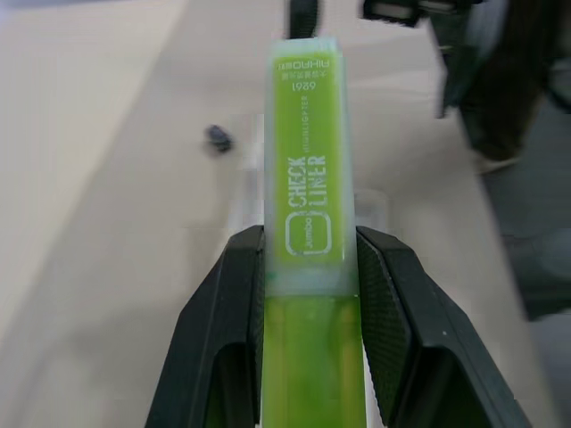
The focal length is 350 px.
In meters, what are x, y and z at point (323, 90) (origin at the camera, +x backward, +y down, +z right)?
(-0.101, -0.036, 0.011)

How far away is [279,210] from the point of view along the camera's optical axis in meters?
0.091

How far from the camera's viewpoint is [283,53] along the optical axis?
10.7 centimetres

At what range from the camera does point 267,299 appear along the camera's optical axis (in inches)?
3.38

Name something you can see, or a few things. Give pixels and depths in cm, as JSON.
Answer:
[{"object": "green highlighter", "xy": [306, 204], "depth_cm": 9.0}]

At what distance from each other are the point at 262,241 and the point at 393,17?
0.210 m

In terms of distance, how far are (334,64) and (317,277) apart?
2.48 inches

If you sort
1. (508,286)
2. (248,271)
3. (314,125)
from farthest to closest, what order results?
(508,286) > (314,125) > (248,271)

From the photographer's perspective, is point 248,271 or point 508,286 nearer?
point 248,271

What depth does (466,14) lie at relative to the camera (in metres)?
0.168

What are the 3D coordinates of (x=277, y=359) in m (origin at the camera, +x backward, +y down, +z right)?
(-0.083, 0.034, -0.001)

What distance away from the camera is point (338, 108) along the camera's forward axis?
0.100 metres

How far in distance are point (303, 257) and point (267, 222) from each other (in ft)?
0.044

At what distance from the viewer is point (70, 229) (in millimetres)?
350

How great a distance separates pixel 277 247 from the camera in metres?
0.089

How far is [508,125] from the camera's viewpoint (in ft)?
2.956

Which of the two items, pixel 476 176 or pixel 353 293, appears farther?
pixel 476 176
